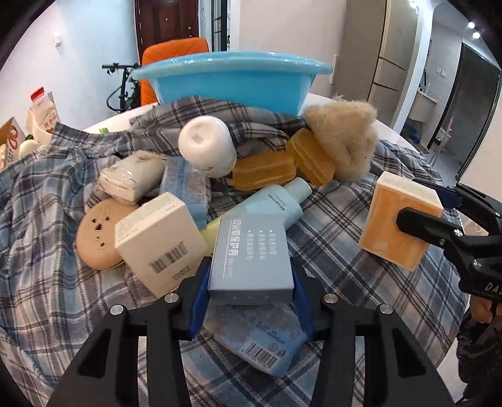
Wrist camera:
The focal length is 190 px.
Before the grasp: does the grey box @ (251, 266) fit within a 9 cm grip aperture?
yes

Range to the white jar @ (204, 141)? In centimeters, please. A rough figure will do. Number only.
12

